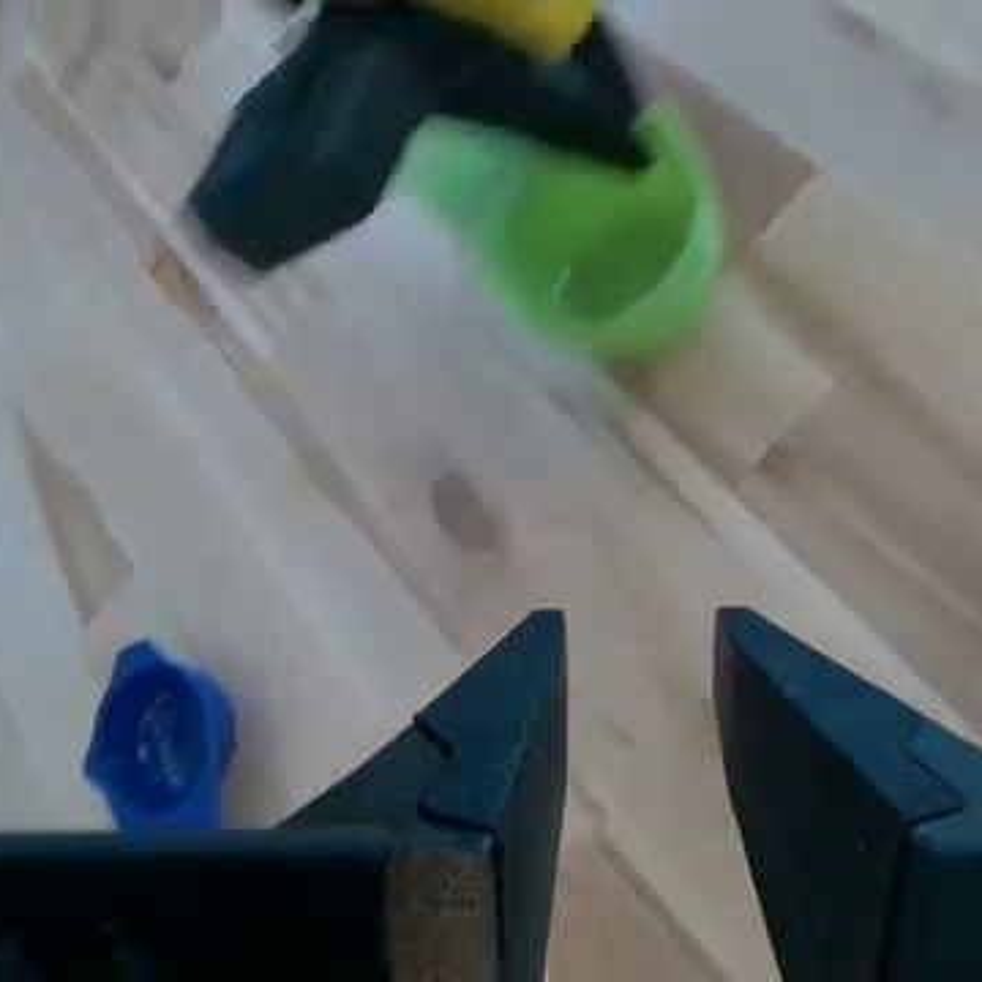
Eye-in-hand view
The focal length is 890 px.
### Find the depth of the green cup at 593,241. Use cm. Format: JSON
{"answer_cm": 27.3}

### Before grasping the green cup at 593,241, what lateral and vertical alignment move is needed? Use cm. Format: JSON Count right and down as positive.
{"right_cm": -0.3, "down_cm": -3.3}

